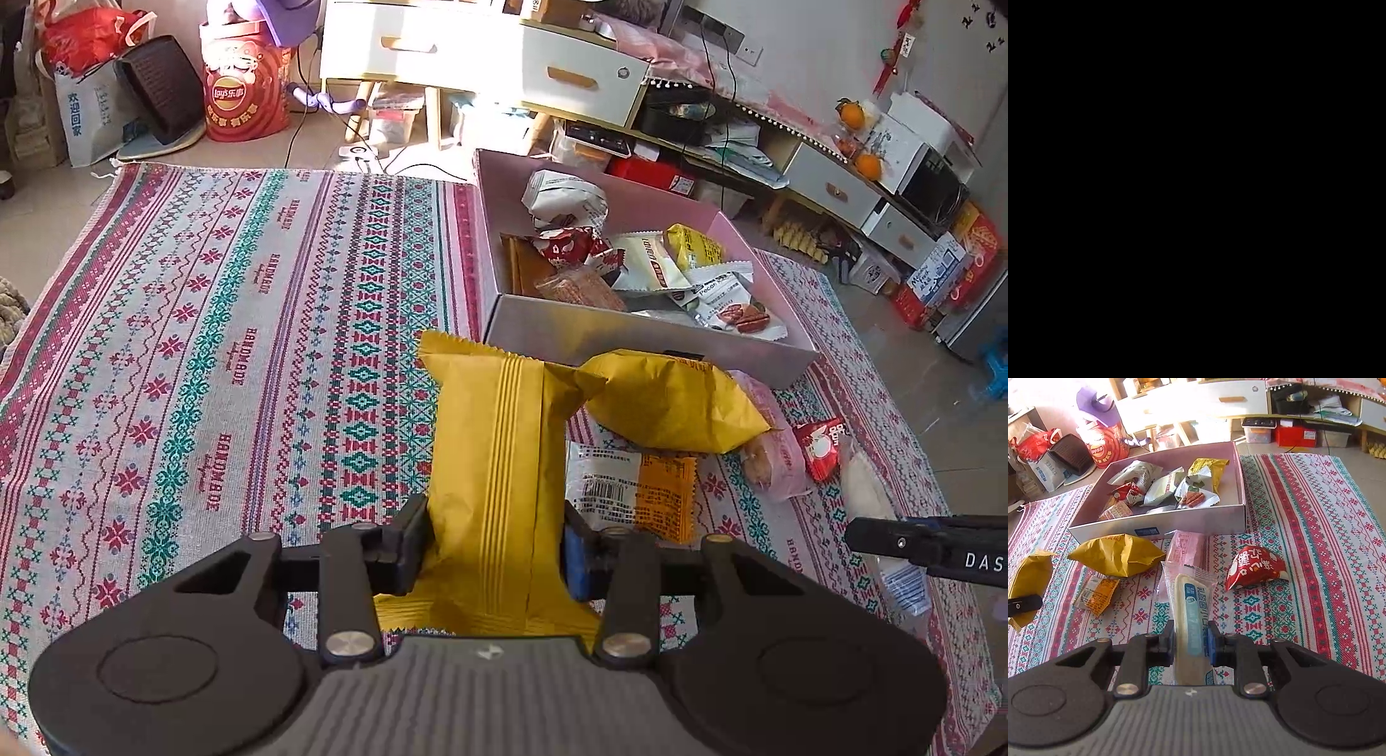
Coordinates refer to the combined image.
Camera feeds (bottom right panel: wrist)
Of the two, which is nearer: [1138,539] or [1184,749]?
[1184,749]

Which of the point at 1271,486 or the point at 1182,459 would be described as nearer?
the point at 1271,486

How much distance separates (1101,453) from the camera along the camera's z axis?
3.749 feet

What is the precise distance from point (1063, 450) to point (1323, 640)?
161.4cm

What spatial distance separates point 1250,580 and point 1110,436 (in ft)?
4.398

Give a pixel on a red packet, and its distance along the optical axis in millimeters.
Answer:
(1253, 568), 198 millimeters

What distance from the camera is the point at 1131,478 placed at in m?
0.339

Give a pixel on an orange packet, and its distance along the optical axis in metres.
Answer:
(1096,596), 0.230 metres

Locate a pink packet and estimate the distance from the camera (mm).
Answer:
(1185, 546), 233 mm

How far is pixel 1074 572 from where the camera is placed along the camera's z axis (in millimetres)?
289

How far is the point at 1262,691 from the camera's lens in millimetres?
53

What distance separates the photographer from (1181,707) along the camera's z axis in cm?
4.8

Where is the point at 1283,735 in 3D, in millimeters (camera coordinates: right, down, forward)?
(20, 38, 36)

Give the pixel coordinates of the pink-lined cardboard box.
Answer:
[1163, 522]

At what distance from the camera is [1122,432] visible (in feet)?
3.803

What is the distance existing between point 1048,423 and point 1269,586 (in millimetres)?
1879

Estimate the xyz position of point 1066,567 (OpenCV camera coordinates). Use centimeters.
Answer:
(-20.7, -0.1, 30.0)

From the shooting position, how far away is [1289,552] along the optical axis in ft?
0.773

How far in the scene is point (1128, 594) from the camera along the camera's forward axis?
0.792ft

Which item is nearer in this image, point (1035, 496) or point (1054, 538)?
point (1054, 538)

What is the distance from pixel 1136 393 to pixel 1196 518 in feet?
3.516
